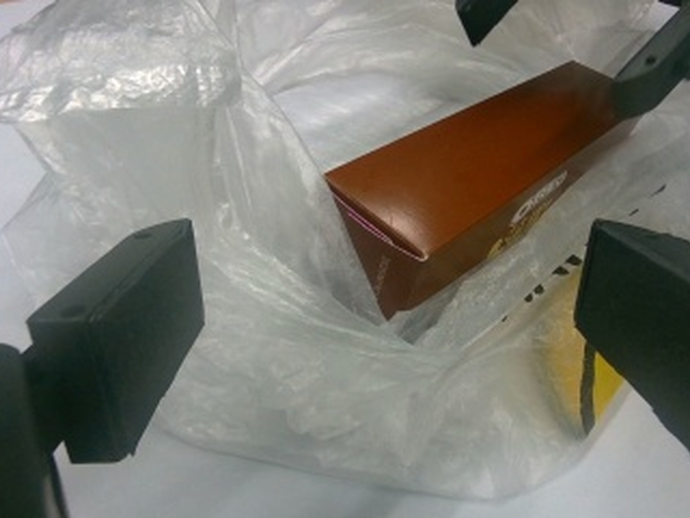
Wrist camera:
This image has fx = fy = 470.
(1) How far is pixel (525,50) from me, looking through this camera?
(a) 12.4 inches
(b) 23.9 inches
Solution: a
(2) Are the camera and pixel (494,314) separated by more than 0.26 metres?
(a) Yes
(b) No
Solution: b
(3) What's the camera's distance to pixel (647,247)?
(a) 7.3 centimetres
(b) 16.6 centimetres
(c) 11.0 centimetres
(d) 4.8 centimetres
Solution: a
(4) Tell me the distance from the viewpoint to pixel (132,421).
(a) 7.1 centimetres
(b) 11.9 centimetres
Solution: a
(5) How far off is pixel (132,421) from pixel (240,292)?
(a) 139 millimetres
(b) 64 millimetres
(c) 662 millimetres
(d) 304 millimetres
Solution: b
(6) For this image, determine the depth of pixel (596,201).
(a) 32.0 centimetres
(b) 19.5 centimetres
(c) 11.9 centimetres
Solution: b
